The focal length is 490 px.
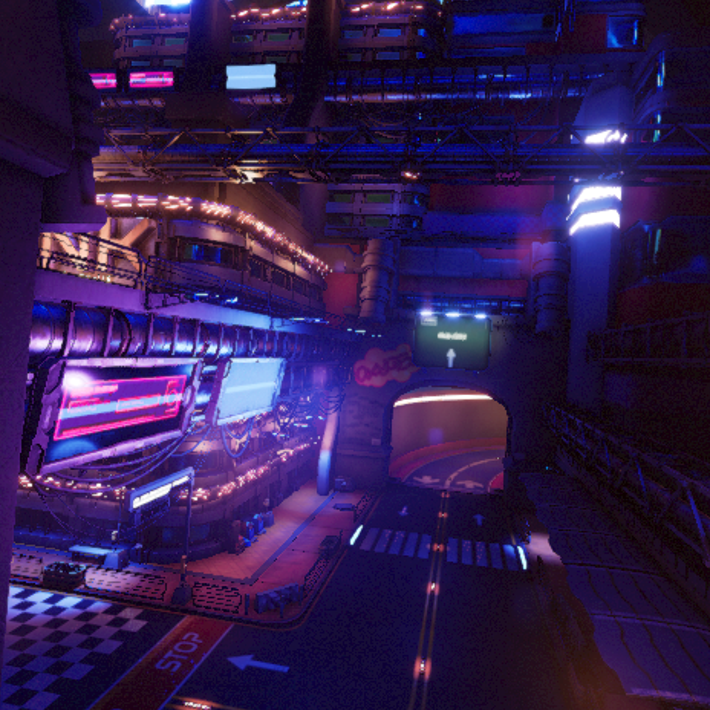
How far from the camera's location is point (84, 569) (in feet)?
94.1

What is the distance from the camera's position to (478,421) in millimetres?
79206

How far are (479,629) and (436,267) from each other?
34.4m

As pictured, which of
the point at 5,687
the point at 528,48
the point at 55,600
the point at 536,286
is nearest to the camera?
the point at 5,687

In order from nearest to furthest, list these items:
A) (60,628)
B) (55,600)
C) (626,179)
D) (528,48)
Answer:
(626,179) → (60,628) → (55,600) → (528,48)

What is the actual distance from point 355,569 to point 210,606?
9714 mm

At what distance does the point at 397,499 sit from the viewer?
48682mm

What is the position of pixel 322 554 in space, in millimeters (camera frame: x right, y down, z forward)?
(-1974, 12527, 31520)

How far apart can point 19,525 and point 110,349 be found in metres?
26.8

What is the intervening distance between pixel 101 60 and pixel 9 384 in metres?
83.9

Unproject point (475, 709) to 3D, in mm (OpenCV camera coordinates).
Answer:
(5035, 14609, 20518)

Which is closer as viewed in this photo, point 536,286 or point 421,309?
point 536,286

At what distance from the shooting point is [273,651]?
942 inches

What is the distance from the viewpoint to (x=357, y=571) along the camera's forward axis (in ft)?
107

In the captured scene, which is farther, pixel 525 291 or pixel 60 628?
pixel 525 291

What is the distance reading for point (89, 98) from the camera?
12.7 m

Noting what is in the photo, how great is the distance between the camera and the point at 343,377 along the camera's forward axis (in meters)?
48.6

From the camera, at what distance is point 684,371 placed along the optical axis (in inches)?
1416

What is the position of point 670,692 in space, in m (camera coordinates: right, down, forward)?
(8.55, 9.07, 13.06)

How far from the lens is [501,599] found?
29792mm

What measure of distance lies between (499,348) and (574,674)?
101 ft

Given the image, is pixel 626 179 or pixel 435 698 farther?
pixel 626 179

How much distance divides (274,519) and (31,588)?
16702 mm
